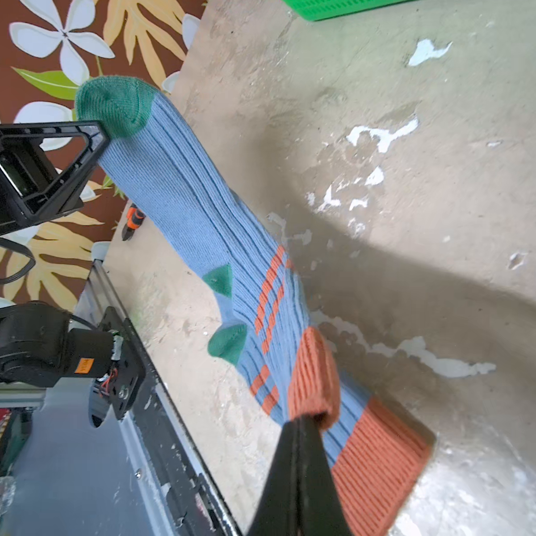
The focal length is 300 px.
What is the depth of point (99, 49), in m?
0.569
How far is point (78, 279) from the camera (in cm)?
66.3
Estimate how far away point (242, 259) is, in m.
0.243
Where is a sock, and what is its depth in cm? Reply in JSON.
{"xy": [155, 159], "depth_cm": 24.1}
